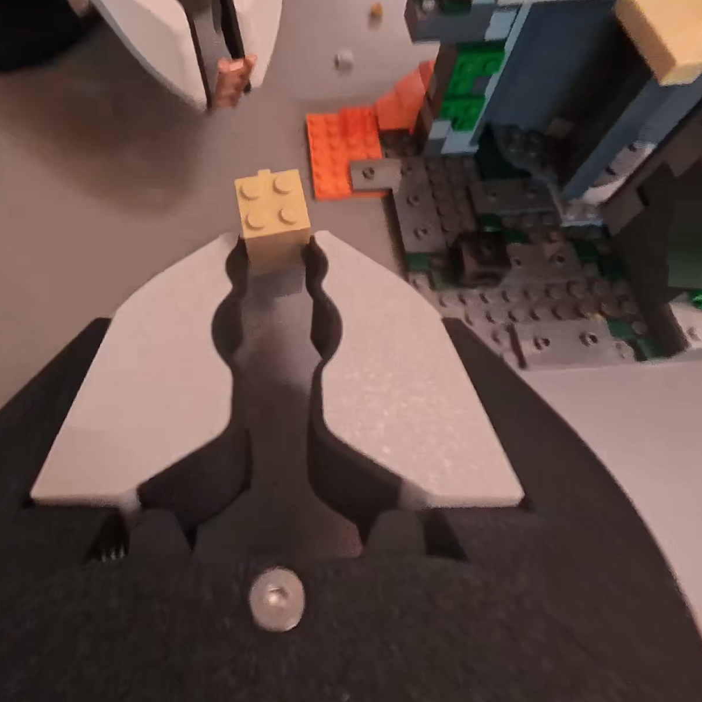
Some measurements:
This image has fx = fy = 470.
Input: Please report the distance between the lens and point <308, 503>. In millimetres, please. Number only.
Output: 160
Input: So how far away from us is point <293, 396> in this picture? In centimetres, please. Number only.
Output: 17.0
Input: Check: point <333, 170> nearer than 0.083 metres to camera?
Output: no
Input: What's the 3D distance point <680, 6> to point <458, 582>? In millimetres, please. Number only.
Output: 151
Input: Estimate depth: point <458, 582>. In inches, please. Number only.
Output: 2.3
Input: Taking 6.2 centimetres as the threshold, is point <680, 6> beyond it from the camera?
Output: yes
